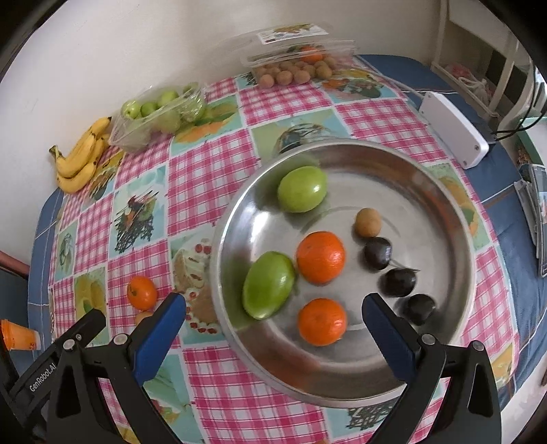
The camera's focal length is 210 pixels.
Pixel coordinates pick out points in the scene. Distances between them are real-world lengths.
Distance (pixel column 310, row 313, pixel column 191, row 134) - 0.293 m.
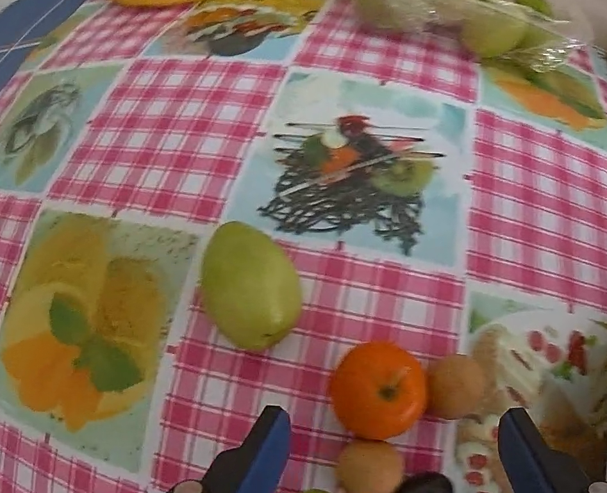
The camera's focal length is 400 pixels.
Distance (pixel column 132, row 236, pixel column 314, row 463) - 0.142 m.
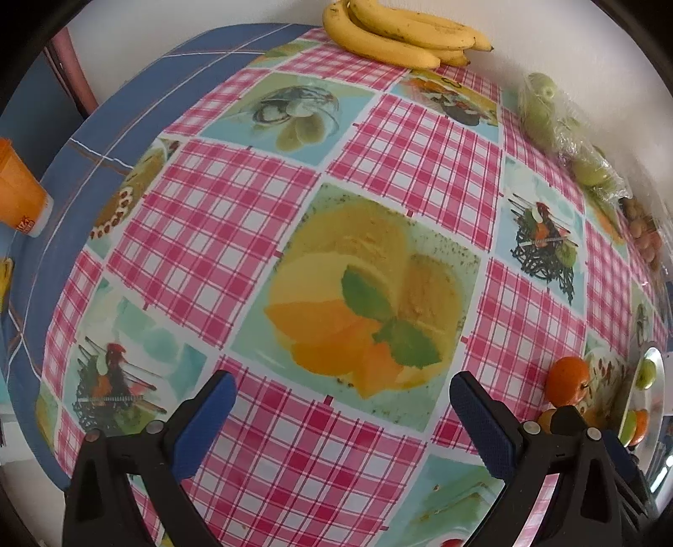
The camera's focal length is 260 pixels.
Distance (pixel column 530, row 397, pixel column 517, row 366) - 0.028 m.
